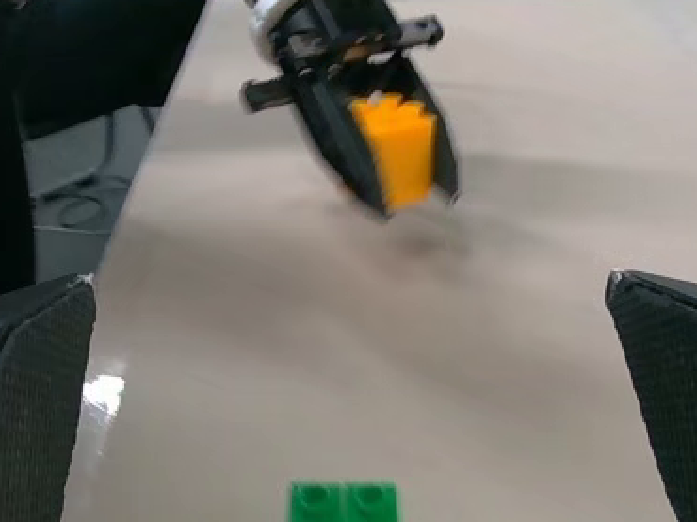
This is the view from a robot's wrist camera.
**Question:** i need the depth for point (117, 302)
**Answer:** 12.8 in

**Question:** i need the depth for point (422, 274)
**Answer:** 13.5 in

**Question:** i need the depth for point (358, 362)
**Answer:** 11.7 in

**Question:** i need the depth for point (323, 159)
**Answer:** 12.5 in

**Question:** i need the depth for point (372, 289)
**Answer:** 13.2 in

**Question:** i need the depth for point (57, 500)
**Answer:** 3.3 in

